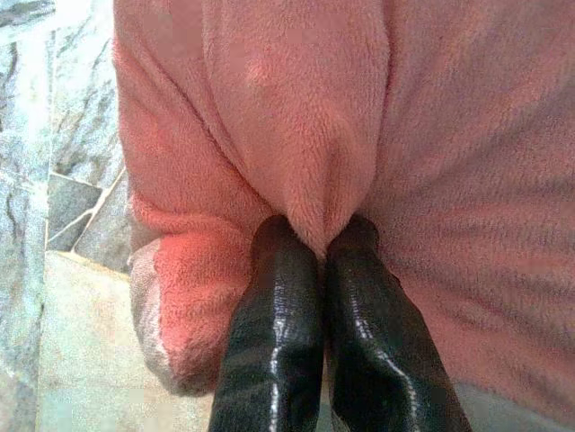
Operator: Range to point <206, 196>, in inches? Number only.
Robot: 4.2
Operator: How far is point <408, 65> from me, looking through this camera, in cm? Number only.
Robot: 7.4
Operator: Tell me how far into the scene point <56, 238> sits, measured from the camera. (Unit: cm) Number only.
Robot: 51.8
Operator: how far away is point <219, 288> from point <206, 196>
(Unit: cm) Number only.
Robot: 3.0
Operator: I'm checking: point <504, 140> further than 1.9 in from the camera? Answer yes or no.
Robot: Yes
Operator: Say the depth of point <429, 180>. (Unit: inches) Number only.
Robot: 3.5
